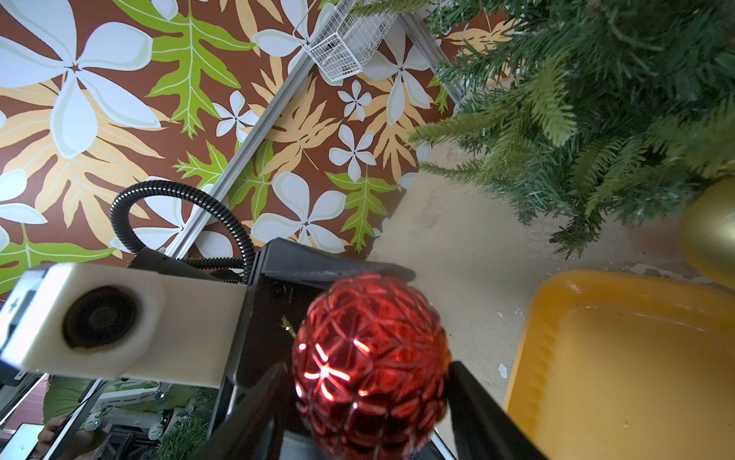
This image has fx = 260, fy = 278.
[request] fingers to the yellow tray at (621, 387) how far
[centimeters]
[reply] approximately 32.9 centimeters
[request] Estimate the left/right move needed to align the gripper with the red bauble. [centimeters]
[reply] right by 0.1 centimeters
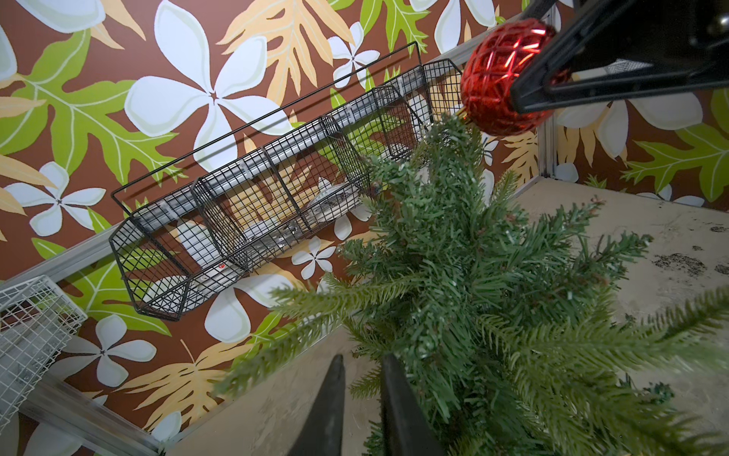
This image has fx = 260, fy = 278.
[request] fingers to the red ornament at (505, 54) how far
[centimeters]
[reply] approximately 15.1 centimeters
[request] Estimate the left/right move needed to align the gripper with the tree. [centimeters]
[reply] right by 8.3 centimeters
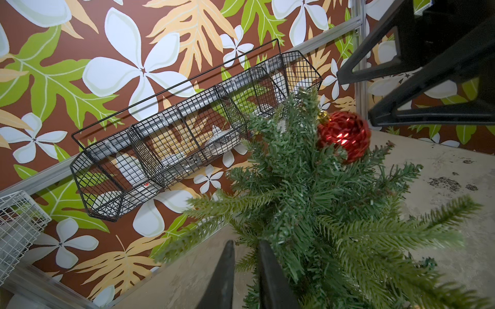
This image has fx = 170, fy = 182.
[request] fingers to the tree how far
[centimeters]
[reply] approximately 13.3 centimeters
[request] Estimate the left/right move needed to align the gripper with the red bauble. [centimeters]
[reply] right by 9.8 centimeters
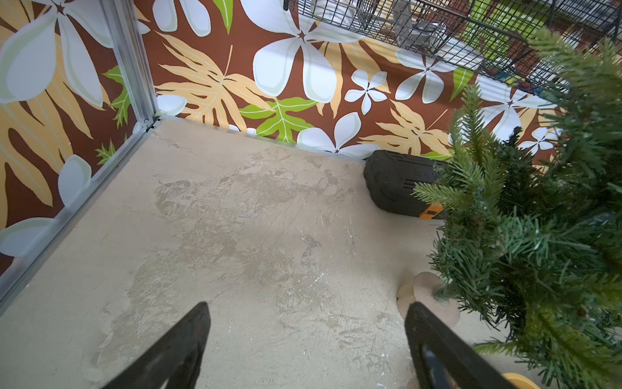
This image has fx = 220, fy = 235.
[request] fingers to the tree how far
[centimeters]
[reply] approximately 17.0 centimeters
